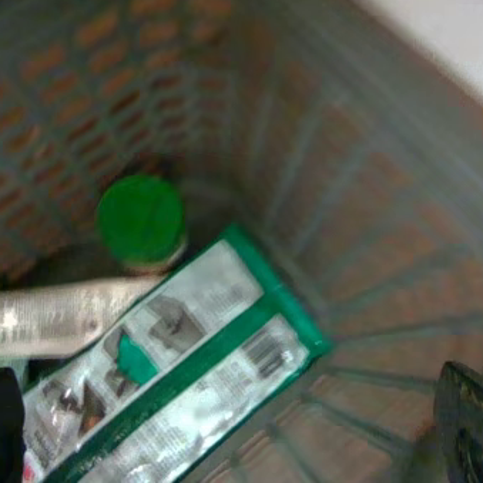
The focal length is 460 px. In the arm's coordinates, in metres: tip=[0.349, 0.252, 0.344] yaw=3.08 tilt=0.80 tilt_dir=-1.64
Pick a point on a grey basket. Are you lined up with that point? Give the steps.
Grey basket: at (418, 255)
Going straight down, the gripper lands at: (227, 393)
Gap right in the image ≈ 0.102 m
Gap up in the image ≈ 0.070 m
Image right, in the arm's axes = (cos(yaw), sin(yaw)) = (cos(3.08), sin(3.08)) = (-0.998, 0.062)
Image up, in the arm's axes = (-sin(yaw), cos(yaw)) = (-0.062, -0.998)
Move = gap right × image right + gap up × image up = 0.102 × (-0.998, 0.062) + 0.070 × (-0.062, -0.998) = (-0.106, -0.064) m
New position = tip + move = (0.349, 0.252) + (-0.106, -0.064) = (0.243, 0.188) m
Length of the move = √((-0.106)² + (-0.064)²) = 0.124 m
Lined up (within 0.02 m)? 0.124 ≥ 0.02, so no
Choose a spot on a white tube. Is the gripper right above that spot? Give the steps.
White tube: at (46, 319)
Going straight down, the gripper lands at: (227, 393)
Gap right in the image ≈ -0.145 m
Gap up in the image ≈ 0.053 m
Image right, in the arm's axes = (cos(yaw), sin(yaw)) = (cos(3.08), sin(3.08)) = (-0.998, 0.062)
Image up, in the arm's axes = (-sin(yaw), cos(yaw)) = (-0.062, -0.998)
Move = gap right × image right + gap up × image up = -0.145 × (-0.998, 0.062) + 0.053 × (-0.062, -0.998) = (0.141, -0.062) m
New position = tip + move = (0.349, 0.252) + (0.141, -0.062) = (0.490, 0.190) m
Length of the move = √(0.141² + (-0.062)²) = 0.154 m
Lined up (within 0.02 m)? 0.154 ≥ 0.02, so no
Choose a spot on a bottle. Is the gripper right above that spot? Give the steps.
Bottle: at (143, 220)
Going straight down, the gripper lands at: (227, 393)
Gap right in the image ≈ -0.068 m
Gap up in the image ≈ 0.127 m
Image right, in the arm's axes = (cos(yaw), sin(yaw)) = (cos(3.08), sin(3.08)) = (-0.998, 0.062)
Image up, in the arm's axes = (-sin(yaw), cos(yaw)) = (-0.062, -0.998)
Move = gap right × image right + gap up × image up = -0.068 × (-0.998, 0.062) + 0.127 × (-0.062, -0.998) = (0.060, -0.131) m
New position = tip + move = (0.349, 0.252) + (0.060, -0.131) = (0.409, 0.121) m
Length of the move = √(0.060² + (-0.131)²) = 0.144 m
Lined up (within 0.02 m)? 0.144 ≥ 0.02, so no
